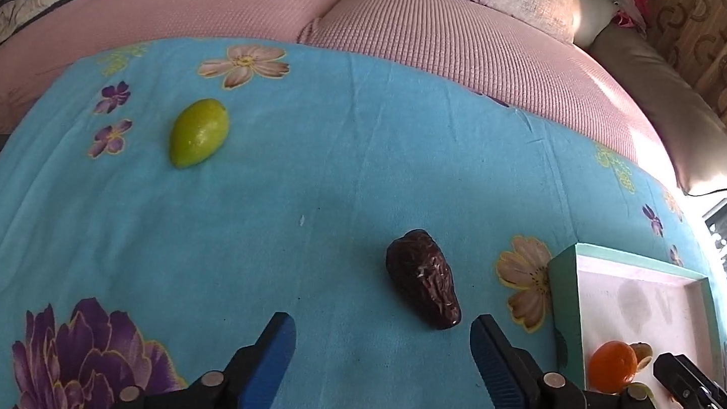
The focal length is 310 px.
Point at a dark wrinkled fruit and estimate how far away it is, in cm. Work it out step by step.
Location: (420, 274)
Opposite edges: (402, 237), (447, 328)
Size in the image = sqrt((447 - 402)^2 + (328 - 237)^2) = 102 px
Physical size ≈ 5.4 cm
Depth = focal length * physical size / size in the image = 310 * 5.4 / 102 = 16.4 cm
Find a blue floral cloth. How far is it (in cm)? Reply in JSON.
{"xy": [122, 269], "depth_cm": 13.1}
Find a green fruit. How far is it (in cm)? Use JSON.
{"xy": [199, 131], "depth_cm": 16.5}
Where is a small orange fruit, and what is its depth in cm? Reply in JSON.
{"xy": [614, 364], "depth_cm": 14.1}
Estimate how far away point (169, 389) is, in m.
0.110
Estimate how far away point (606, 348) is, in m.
0.152
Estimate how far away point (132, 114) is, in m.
0.182
